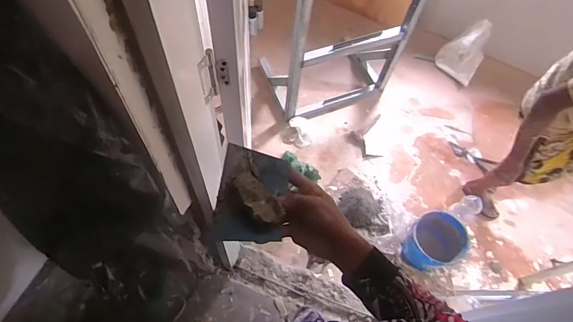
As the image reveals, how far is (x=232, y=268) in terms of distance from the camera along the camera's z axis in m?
1.461

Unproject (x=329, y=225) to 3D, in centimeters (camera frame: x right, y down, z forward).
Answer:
(5.8, 8.8, 49.0)

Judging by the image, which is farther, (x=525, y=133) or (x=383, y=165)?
(x=383, y=165)

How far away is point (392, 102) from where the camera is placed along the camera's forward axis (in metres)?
2.341

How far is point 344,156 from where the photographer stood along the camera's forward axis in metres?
2.055

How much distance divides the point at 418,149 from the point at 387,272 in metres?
1.890

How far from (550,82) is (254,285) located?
1411 millimetres

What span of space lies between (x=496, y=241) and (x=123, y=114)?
7.006ft

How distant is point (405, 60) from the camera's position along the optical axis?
2.488 metres

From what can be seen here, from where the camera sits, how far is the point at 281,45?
7.780 feet

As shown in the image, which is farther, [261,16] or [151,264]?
[261,16]

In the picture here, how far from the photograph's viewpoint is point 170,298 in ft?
4.578

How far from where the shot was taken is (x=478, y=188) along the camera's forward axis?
6.803 ft

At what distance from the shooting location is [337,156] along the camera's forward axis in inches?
81.12

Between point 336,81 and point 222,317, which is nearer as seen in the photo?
point 222,317

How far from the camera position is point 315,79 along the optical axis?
232.9cm

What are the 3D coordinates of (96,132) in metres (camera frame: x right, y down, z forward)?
(-0.248, -0.037, 0.471)

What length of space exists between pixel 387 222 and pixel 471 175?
2.103ft

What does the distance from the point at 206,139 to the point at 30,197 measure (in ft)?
1.303

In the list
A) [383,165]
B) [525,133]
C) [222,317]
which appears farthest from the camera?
[383,165]

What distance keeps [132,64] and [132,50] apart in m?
0.020

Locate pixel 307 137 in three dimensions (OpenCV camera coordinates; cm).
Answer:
(12.0, -13.9, 211.6)

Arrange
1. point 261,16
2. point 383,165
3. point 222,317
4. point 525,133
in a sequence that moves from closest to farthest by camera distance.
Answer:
1. point 525,133
2. point 222,317
3. point 383,165
4. point 261,16
